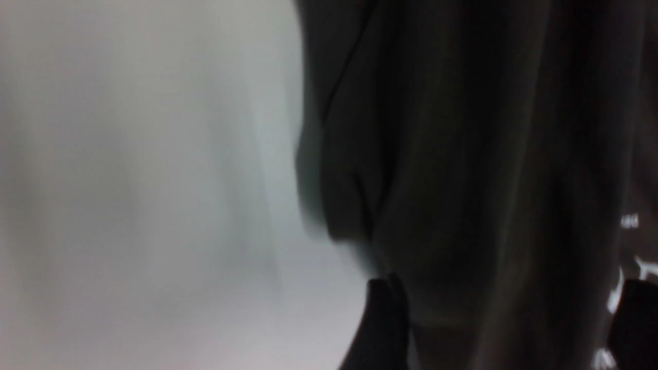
The extra depth of pixel [247, 270] over pixel [4, 295] is 2.9 centimetres.
Seen from the camera, pixel [138, 94] lies at a depth of 14.3 centimetres.
The image puts pixel [241, 291] at a depth of 16.0 centimetres.
The depth of pixel [226, 114] is 15.2 centimetres.
